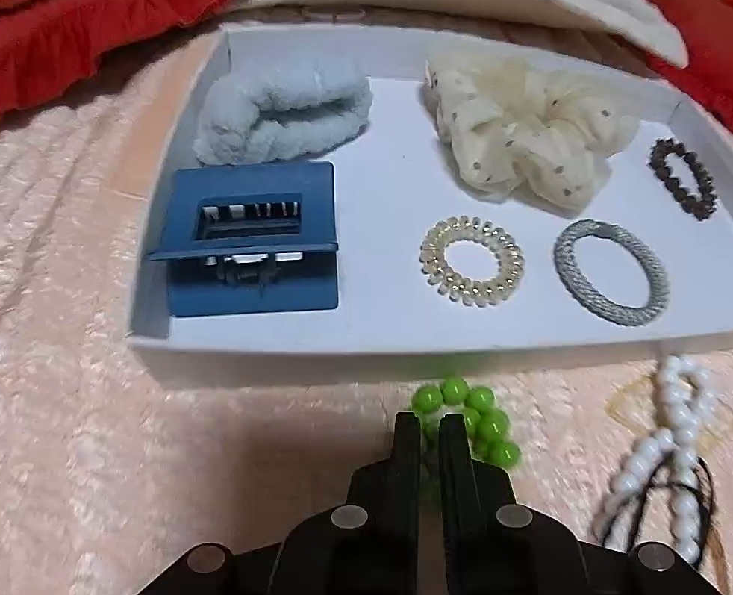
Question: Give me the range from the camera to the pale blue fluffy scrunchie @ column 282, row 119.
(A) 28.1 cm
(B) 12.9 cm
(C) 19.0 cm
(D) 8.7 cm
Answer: C

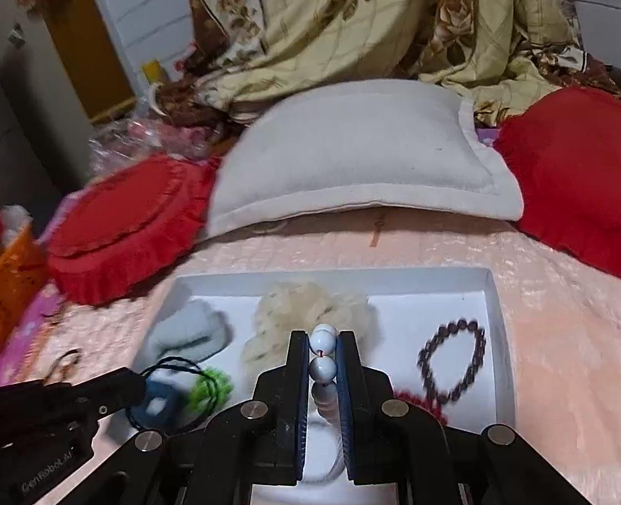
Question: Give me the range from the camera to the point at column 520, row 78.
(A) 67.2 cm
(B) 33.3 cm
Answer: A

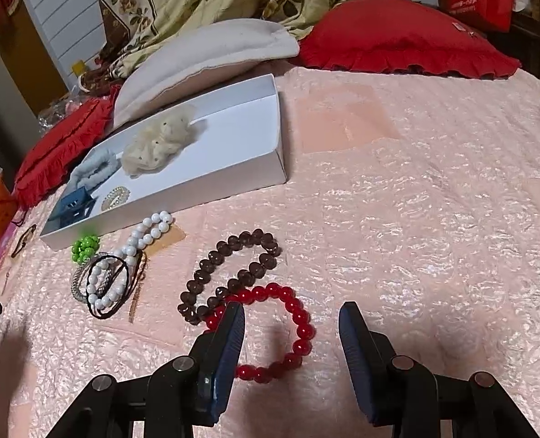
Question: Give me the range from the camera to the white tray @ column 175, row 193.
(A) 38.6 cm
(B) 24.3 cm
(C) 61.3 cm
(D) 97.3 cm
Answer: B

